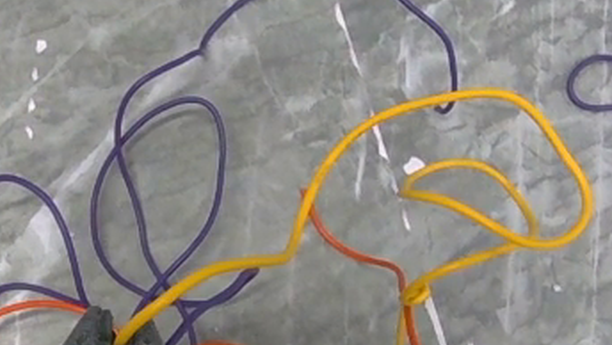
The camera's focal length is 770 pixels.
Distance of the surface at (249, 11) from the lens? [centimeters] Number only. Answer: 26.4
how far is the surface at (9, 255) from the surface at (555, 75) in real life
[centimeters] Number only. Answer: 19.4
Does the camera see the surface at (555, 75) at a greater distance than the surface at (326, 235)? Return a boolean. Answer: true
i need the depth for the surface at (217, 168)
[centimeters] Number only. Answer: 24.6
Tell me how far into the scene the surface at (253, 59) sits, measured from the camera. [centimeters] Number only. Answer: 26.0
